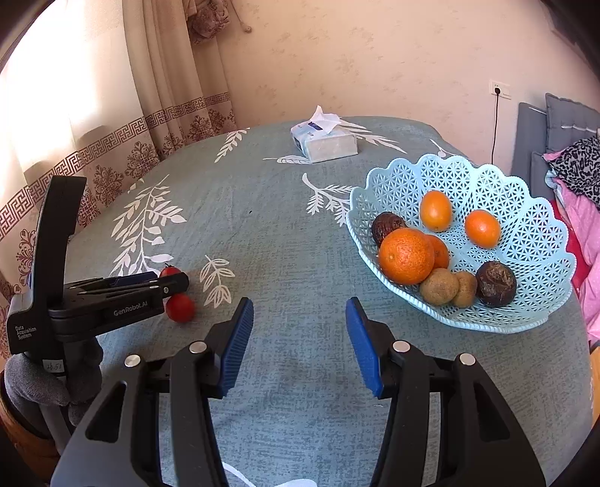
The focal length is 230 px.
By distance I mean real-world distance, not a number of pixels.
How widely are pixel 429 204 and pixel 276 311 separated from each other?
172 mm

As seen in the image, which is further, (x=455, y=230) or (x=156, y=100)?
(x=156, y=100)

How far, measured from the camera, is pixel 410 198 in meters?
0.23

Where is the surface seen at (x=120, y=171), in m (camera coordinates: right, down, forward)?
(-0.541, -0.228, 0.526)

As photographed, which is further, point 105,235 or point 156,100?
point 156,100

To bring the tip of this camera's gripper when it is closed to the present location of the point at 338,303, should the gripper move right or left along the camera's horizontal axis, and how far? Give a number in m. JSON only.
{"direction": "right", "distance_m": 0.030}

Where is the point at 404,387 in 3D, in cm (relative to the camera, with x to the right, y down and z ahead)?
(3.2, 4.2, 5.3)

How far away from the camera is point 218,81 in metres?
0.90

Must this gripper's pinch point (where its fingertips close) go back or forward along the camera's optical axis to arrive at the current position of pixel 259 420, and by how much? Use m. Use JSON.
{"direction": "back", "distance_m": 0.020}

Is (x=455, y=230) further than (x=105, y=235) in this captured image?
No

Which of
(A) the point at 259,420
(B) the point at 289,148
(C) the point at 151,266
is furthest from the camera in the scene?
(B) the point at 289,148

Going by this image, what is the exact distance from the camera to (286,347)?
15.1 cm

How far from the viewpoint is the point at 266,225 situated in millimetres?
265

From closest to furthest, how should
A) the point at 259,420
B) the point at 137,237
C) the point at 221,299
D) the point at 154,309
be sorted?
the point at 259,420
the point at 154,309
the point at 221,299
the point at 137,237

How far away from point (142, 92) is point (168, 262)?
2.104 ft

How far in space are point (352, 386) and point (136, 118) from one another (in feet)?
2.58

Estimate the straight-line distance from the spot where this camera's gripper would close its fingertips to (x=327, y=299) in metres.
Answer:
0.05

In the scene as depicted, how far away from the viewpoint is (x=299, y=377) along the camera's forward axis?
0.433 ft

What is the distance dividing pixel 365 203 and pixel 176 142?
745 millimetres

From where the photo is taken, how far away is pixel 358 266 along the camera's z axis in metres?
0.20

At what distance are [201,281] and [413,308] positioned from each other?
0.19 meters

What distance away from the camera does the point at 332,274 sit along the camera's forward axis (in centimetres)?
19.6

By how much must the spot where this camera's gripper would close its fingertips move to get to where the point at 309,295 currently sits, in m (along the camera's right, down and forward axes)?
(0.009, 0.004, 0.055)

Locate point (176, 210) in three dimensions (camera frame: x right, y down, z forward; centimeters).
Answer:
(-19.7, -5.7, 33.8)

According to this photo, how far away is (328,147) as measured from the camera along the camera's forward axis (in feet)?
1.18

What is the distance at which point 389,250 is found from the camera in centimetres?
14.1

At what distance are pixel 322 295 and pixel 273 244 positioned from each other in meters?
0.08
